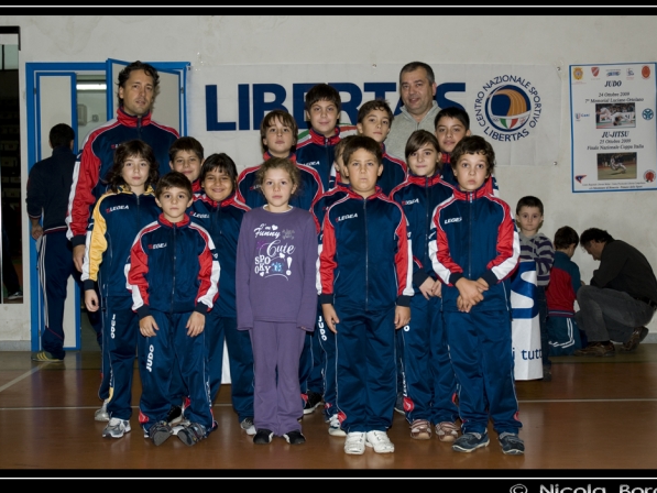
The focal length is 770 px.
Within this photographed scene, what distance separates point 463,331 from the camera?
374 centimetres

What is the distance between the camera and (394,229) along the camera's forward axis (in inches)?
148

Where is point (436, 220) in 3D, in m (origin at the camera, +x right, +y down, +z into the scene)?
(0.53, -0.13, 3.83)

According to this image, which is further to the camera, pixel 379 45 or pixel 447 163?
pixel 379 45

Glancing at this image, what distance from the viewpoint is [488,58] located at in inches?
274

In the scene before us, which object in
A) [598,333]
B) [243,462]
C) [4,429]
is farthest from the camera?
[598,333]

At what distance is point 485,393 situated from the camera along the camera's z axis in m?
3.90

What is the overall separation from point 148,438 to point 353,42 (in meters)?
4.27

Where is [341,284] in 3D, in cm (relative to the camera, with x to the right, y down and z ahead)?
(6, 18, 374)

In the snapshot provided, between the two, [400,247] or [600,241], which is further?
[600,241]

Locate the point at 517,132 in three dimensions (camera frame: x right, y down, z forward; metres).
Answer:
(1.71, -1.03, 7.00)

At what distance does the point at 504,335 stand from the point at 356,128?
6.26ft

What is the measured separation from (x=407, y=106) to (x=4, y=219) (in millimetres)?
4115

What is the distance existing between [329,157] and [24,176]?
360cm

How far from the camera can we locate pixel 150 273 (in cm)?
387

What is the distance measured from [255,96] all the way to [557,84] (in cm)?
273

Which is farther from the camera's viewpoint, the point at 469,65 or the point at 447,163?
the point at 469,65

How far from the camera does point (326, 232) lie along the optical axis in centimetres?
377

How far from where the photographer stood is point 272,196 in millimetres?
3839

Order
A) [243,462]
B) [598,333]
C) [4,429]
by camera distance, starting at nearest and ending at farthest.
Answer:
[243,462]
[4,429]
[598,333]

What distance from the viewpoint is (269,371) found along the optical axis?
3827mm

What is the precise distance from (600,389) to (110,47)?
497cm

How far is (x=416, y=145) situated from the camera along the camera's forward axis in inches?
158
